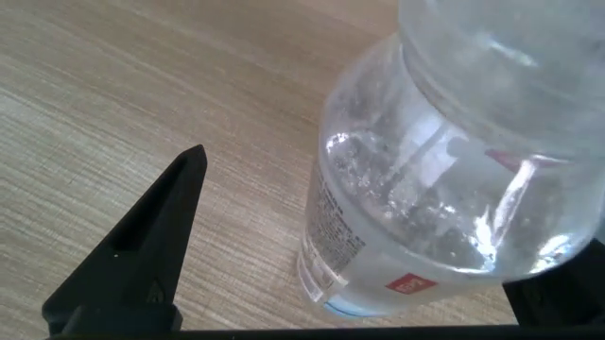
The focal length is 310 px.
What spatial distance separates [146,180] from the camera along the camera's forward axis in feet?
0.758

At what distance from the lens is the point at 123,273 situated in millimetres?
71

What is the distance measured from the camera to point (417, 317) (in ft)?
0.721

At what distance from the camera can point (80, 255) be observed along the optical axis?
7.75 inches

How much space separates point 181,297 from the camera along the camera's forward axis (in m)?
0.204

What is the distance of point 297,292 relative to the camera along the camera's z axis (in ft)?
0.720

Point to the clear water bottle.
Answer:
(415, 189)

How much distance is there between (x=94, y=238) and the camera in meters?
0.204
